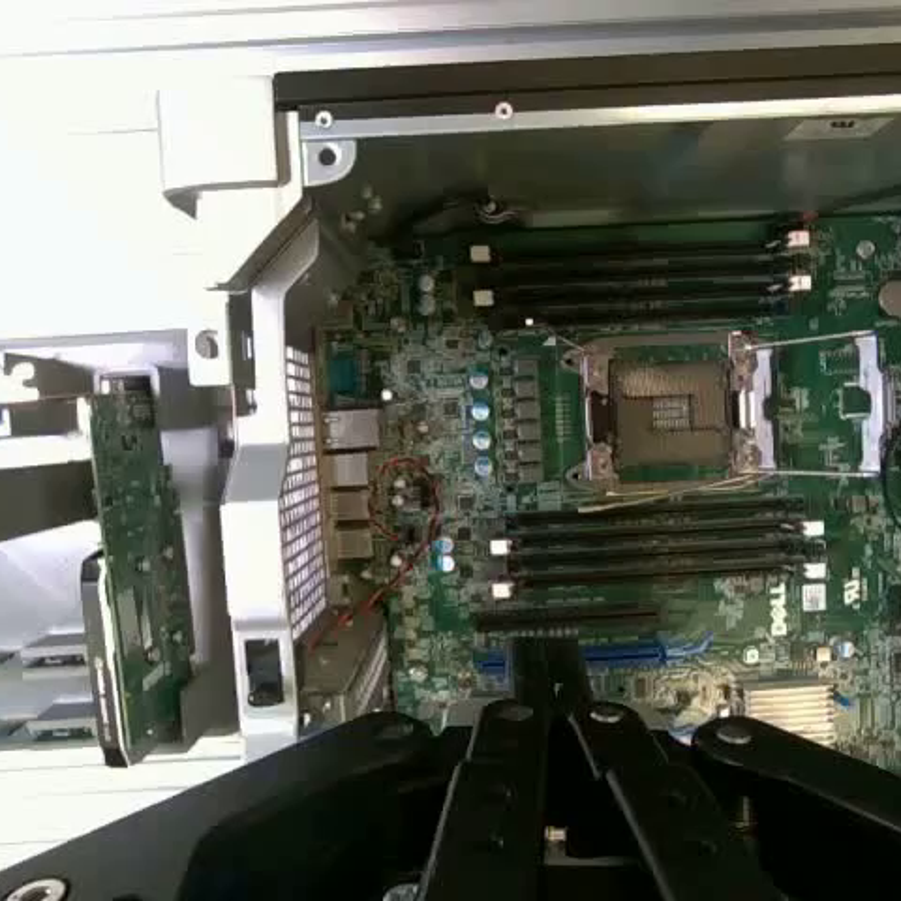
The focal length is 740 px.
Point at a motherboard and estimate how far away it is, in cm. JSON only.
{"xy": [603, 436], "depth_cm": 35.9}
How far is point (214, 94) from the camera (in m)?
0.203
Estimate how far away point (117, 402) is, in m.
0.306
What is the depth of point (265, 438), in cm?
22.3
